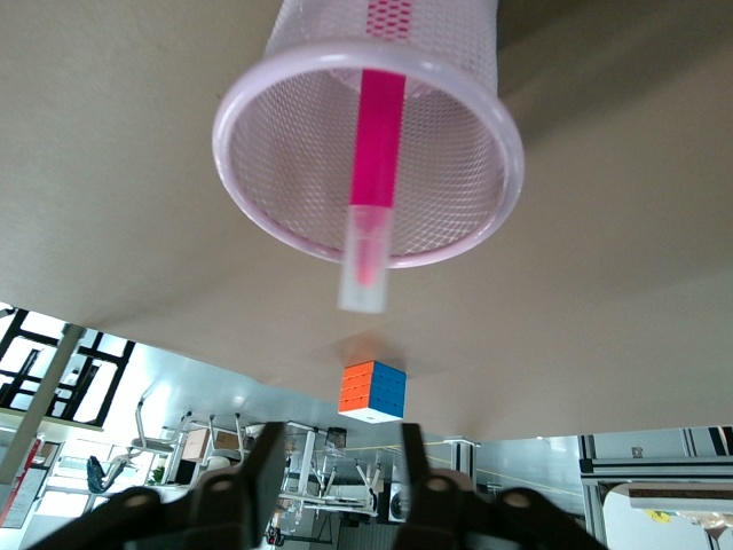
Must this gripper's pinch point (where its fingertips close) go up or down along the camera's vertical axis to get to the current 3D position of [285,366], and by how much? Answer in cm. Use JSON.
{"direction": "down", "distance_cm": 5.4}

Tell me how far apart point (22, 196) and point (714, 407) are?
78.3 cm

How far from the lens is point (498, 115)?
0.10m

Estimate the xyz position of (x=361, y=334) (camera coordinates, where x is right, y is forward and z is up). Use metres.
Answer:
(-0.009, 0.475, -0.058)

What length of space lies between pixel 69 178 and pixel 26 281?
0.22 metres

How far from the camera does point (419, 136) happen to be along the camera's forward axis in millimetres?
188

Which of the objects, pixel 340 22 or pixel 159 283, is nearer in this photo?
pixel 340 22

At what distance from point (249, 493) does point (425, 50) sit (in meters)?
0.11

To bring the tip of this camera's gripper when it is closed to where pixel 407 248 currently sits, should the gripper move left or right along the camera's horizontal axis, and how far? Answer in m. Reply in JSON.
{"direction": "right", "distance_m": 0.024}

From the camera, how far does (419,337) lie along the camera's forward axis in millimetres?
469

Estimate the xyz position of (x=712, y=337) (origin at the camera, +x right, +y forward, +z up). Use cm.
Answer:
(31.2, 40.0, -5.2)

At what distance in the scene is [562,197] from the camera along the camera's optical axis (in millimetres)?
260

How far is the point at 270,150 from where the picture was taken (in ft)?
0.50

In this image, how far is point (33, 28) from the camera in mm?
198

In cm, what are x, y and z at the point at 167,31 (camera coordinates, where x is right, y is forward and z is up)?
(-8.9, 19.3, 10.9)

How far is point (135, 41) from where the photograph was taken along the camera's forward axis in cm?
19.9

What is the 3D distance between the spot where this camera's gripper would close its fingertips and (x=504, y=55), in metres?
0.17

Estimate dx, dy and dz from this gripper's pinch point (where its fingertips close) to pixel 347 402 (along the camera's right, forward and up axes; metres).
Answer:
(-0.018, 0.387, -0.090)

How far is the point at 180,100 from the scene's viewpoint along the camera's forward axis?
22.6 centimetres

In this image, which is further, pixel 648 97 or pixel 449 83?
pixel 648 97

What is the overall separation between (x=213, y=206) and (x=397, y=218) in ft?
0.58

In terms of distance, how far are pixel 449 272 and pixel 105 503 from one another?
0.28 metres

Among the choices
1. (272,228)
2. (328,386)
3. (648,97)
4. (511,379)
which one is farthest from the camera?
(328,386)

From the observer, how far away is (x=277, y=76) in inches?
3.90

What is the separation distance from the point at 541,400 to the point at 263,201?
0.59m

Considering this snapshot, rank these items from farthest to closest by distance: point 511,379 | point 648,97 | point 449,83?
1. point 511,379
2. point 648,97
3. point 449,83

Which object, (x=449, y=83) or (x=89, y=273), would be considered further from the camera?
(x=89, y=273)
